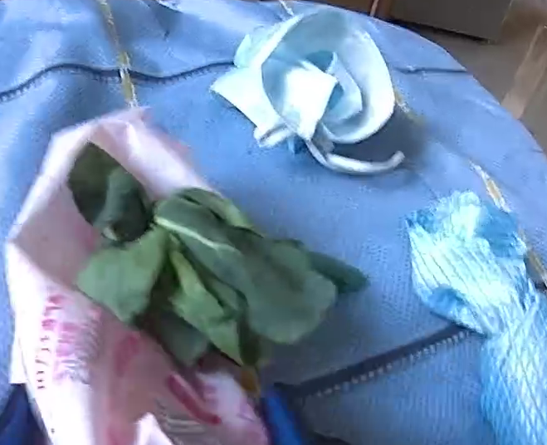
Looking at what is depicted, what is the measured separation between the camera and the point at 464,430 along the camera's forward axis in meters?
0.15

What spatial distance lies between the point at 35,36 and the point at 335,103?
152mm

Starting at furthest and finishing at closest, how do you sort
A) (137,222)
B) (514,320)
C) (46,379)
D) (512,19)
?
1. (512,19)
2. (514,320)
3. (137,222)
4. (46,379)

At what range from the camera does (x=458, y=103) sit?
30.4 cm

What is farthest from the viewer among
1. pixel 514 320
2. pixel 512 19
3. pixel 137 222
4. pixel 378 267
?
pixel 512 19

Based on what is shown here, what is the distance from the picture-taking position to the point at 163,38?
26.7 cm

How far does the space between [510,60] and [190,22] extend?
6.909 ft

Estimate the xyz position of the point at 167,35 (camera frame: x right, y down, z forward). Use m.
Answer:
(-0.056, -0.107, 0.272)

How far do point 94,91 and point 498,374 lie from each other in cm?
19.4

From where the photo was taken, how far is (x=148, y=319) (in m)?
0.10

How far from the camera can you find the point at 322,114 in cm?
19.9

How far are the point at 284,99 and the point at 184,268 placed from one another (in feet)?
0.39

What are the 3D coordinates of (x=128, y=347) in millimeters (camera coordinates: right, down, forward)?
(-27, 24, 92)

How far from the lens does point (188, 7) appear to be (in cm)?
30.9

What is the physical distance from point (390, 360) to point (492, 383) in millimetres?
36

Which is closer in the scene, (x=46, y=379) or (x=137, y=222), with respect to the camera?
(x=46, y=379)

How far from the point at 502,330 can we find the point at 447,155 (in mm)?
125

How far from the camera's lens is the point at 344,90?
0.701 ft

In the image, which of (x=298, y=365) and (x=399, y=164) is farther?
(x=399, y=164)

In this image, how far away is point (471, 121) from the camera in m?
0.29

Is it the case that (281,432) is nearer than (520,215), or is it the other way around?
(281,432)

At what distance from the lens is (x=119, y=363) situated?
89 millimetres

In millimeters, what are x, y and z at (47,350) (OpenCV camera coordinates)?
(-42, 24, 86)
